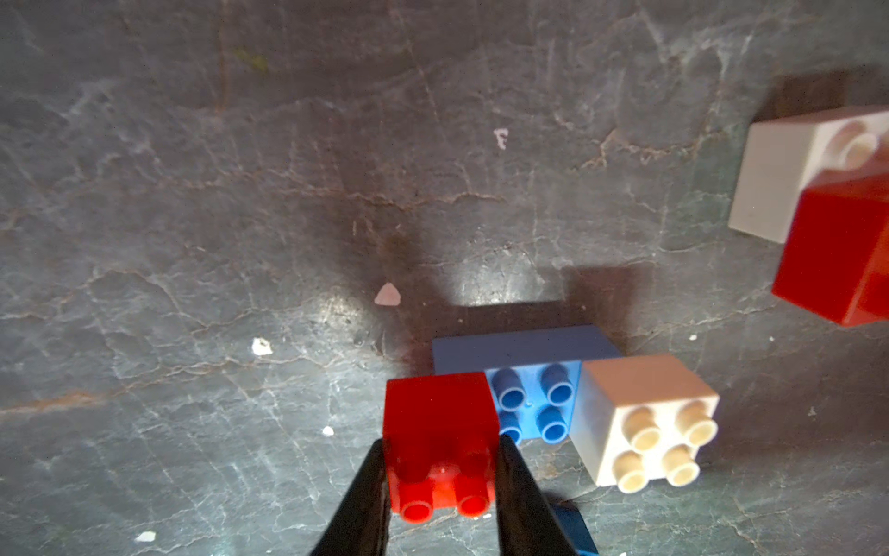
Side to side, the width of the red brick near 441,413 is about 1.2 in.
The depth of the red brick near 441,413 is 3.4 in.
Looking through the camera, the long blue brick near 529,399 is about 4.2 in away.
Taking depth into account, the red brick near 441,413 and the long blue brick near 529,399 are 1.4 in apart.
